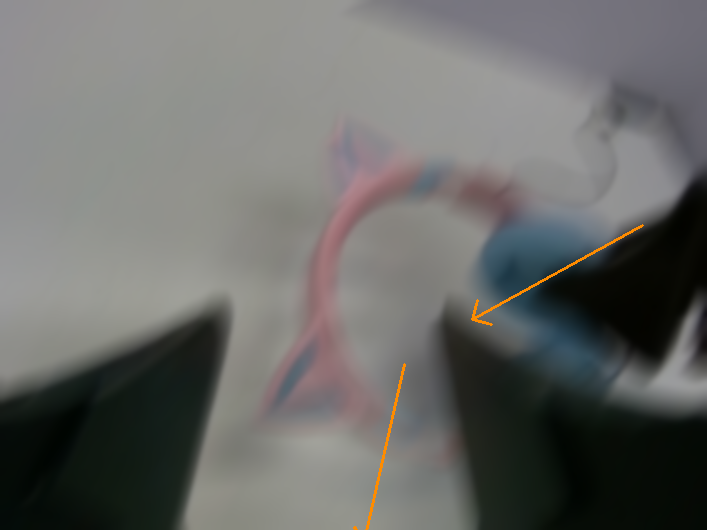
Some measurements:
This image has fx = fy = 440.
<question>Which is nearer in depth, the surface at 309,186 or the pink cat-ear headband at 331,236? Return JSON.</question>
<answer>{"value": "pink cat-ear headband at 331,236"}</answer>
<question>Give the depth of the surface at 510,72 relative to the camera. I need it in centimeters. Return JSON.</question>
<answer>{"value_cm": 63.6}</answer>
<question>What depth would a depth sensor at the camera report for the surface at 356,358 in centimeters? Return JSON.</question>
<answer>{"value_cm": 34.1}</answer>
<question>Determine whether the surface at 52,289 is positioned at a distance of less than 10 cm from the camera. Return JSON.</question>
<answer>{"value": false}</answer>
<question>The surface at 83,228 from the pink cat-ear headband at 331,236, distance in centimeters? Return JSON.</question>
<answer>{"value_cm": 19.8}</answer>
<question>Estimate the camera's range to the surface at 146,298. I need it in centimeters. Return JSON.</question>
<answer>{"value_cm": 30.5}</answer>
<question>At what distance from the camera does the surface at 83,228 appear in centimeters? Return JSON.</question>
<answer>{"value_cm": 31.1}</answer>
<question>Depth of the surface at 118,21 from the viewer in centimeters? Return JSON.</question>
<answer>{"value_cm": 41.2}</answer>
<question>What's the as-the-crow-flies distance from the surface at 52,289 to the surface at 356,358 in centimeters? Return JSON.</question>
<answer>{"value_cm": 21.8}</answer>
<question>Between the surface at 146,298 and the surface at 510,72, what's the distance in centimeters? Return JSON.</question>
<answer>{"value_cm": 59.7}</answer>
